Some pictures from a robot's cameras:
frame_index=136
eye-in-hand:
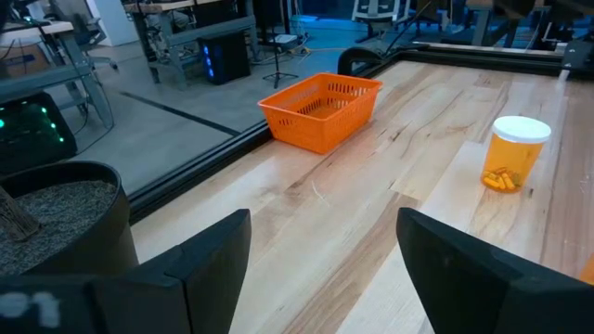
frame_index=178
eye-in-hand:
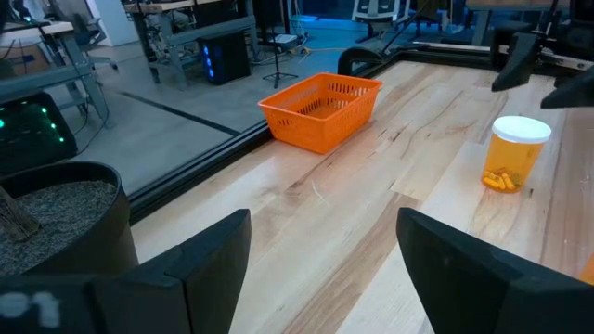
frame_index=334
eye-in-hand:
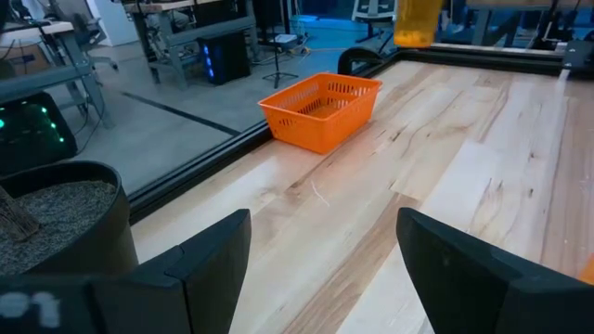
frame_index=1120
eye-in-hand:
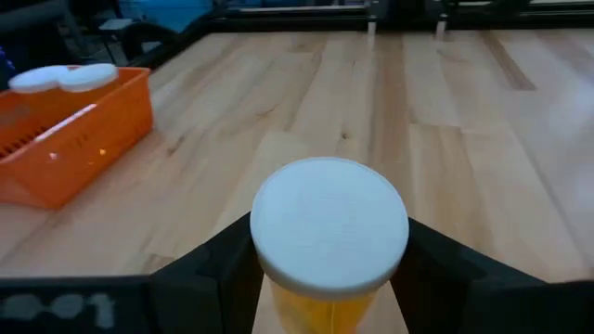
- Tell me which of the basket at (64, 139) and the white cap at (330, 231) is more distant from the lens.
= basket
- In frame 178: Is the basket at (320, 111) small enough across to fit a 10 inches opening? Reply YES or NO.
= YES
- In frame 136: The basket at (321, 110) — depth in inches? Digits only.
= 19.5
